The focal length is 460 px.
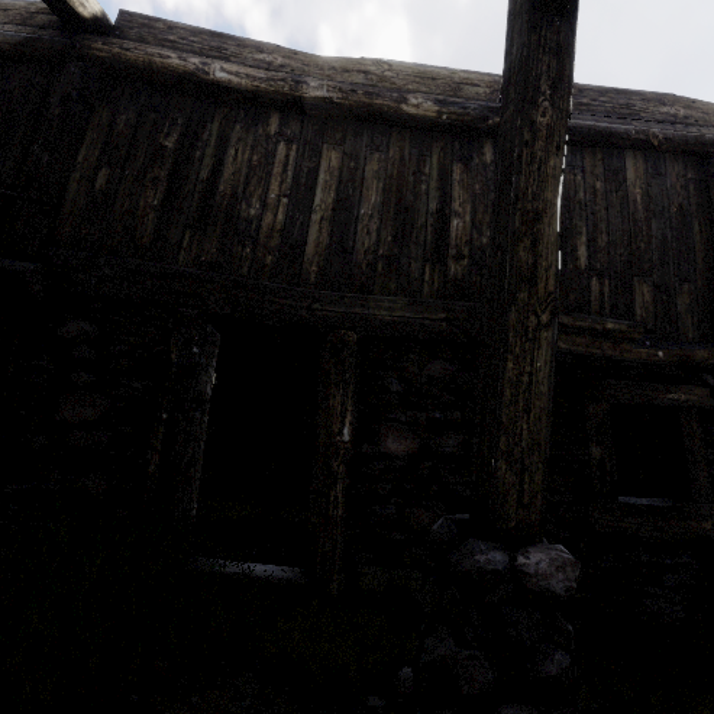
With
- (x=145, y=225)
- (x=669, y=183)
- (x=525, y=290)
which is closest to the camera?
(x=525, y=290)

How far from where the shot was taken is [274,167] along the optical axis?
5.01 meters

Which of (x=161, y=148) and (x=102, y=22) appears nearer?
(x=161, y=148)

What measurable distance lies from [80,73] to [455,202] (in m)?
4.06

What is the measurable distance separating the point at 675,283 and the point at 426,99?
3.36 m

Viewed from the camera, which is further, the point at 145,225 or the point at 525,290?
the point at 145,225

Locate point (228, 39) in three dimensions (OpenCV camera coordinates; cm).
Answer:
(-143, -355, 539)

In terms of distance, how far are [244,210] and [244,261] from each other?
569 mm

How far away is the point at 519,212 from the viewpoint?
2261 mm

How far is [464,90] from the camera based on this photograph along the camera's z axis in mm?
5296

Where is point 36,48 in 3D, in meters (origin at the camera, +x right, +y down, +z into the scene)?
(-3.29, -3.18, 5.10)

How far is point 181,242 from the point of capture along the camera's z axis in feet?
15.5

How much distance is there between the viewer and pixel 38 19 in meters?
5.30

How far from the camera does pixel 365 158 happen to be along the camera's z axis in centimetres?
507

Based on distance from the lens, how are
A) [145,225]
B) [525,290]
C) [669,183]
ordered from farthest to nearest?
[669,183]
[145,225]
[525,290]

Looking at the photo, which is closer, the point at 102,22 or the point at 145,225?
the point at 145,225

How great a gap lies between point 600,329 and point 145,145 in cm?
503

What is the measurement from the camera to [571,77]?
2.34 meters

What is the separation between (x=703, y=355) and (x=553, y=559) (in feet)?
12.4

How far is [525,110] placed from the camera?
230 centimetres

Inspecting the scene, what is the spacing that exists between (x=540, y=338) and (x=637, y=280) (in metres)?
3.36

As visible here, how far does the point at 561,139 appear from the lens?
2310mm

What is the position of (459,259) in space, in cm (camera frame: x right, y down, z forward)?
(106, -100, 475)
